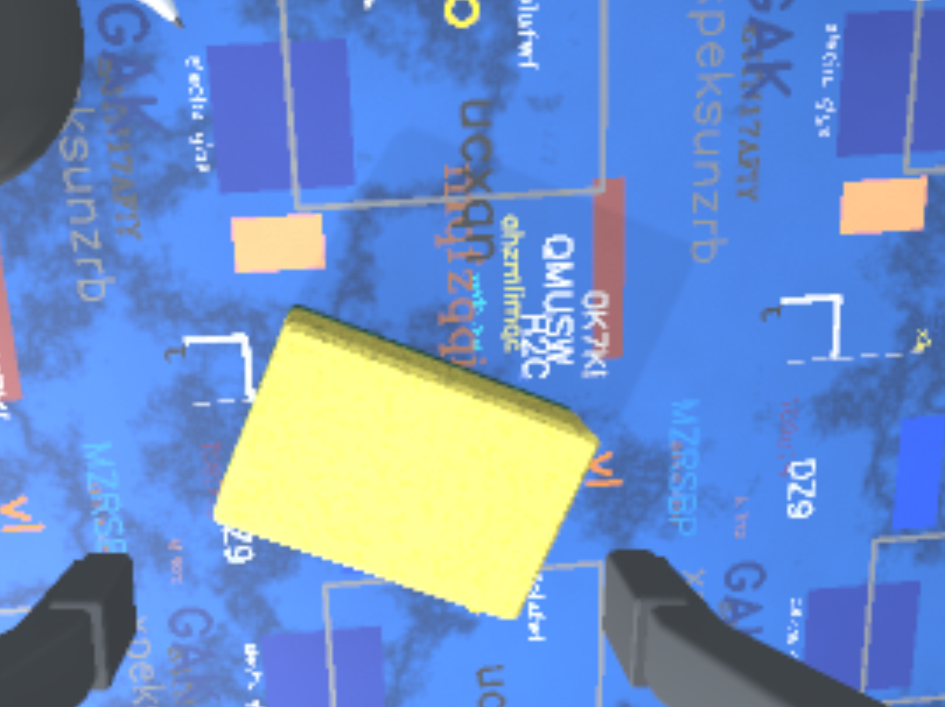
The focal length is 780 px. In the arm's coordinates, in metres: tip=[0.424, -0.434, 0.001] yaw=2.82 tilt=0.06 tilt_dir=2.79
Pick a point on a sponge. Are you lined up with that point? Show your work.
Sponge: at (404, 463)
Spot straight below the gripper: (356, 484)
Offset right in the image ≈ 0.013 m
Offset up in the image ≈ 0.005 m
Image right, in the arm's axes = (cos(yaw), sin(yaw)) = (cos(2.82), sin(2.82)) = (-0.949, 0.316)
Image up, in the arm's axes = (-sin(yaw), cos(yaw)) = (-0.316, -0.949)
Move = offset right * image right + offset up * image up = 0.013 * (-0.949, 0.316) + 0.005 * (-0.316, -0.949) = (-0.014, -0.001) m
New position = tip + move = (0.424, -0.434) + (-0.014, -0.001) = (0.410, -0.435) m
Distance to move = sqrt((-0.014)^2 + (-0.001)^2) = 0.014 m
Lined up (within 0.02 m)? 0.014 < 0.02, so yes
